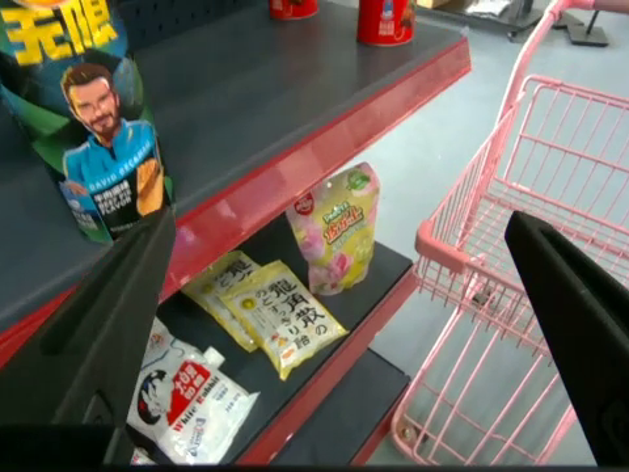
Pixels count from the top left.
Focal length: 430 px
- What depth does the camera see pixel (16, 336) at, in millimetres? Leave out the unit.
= 235
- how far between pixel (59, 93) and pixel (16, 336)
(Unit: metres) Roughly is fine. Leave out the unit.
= 0.13
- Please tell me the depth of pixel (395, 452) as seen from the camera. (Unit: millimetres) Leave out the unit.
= 998
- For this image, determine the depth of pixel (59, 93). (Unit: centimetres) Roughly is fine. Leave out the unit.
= 21
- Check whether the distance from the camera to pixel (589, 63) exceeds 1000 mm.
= Yes.
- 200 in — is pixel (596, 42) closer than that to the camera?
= Yes.
